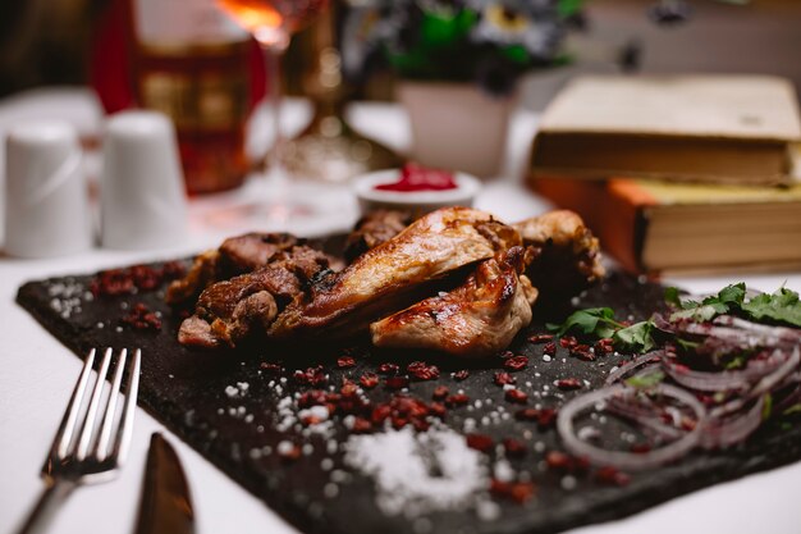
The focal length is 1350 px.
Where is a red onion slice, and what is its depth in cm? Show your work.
Pixel: (623, 455)
Opposite edges: (557, 429), (703, 428)
Apparent size = sqrt((703 - 557)^2 + (429 - 428)^2) = 146 px
Physical size: about 5.2 cm
Depth = focal length * physical size / apparent size = 1350 * 5.2 / 146 = 48.1 cm
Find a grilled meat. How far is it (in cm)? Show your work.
Pixel: (396, 274)
Opposite edges: (273, 336), (495, 220)
Apparent size = sqrt((495 - 273)^2 + (336 - 220)^2) = 250 px
Physical size: about 10.3 cm
Depth = focal length * physical size / apparent size = 1350 * 10.3 / 250 = 55.6 cm
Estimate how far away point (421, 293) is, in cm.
56.1
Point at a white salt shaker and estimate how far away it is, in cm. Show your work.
Pixel: (141, 183)
Opposite edges: (138, 112), (143, 247)
Apparent size = sqrt((143 - 138)^2 + (247 - 112)^2) = 135 px
Physical size: about 7.1 cm
Depth = focal length * physical size / apparent size = 1350 * 7.1 / 135 = 71.0 cm
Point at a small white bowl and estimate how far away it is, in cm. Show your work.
Pixel: (412, 196)
Opposite edges: (356, 192), (476, 194)
Apparent size = sqrt((476 - 356)^2 + (194 - 192)^2) = 120 px
Physical size: about 6.2 cm
Depth = focal length * physical size / apparent size = 1350 * 6.2 / 120 = 69.8 cm
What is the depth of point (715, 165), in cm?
68.6
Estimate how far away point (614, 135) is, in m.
0.70
